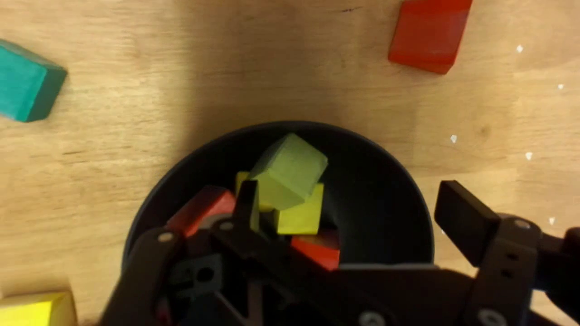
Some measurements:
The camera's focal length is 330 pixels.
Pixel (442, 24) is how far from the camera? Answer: 20.0 centimeters
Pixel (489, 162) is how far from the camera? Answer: 26.5 centimeters
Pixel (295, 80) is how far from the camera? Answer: 22.0 centimeters
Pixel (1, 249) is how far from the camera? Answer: 21.0 centimeters
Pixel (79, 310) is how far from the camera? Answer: 22.9 centimeters
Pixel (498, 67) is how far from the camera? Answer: 24.7 centimeters
